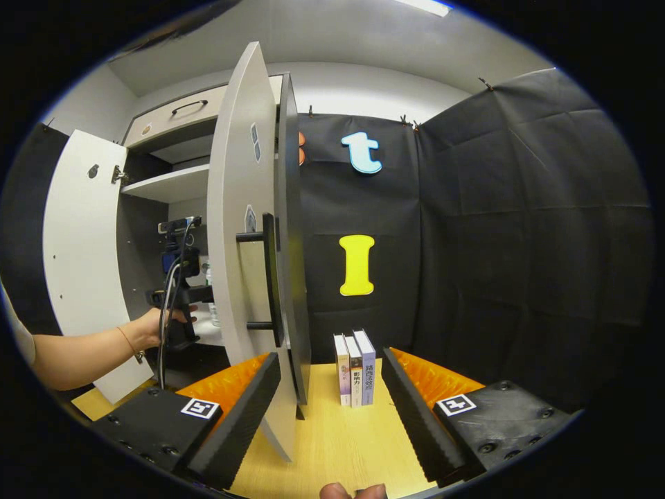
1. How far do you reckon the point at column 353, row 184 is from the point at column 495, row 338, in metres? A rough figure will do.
Roughly 1.00 metres in a straight line.
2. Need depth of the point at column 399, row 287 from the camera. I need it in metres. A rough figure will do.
The camera is 1.06 metres from the point at column 399, row 287.
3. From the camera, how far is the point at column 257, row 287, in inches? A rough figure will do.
10 inches or so.
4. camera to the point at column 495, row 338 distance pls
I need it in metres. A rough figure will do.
0.64 metres from the camera.
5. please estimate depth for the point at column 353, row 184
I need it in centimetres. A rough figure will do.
About 102 centimetres from the camera.
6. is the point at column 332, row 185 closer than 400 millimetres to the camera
Nope.
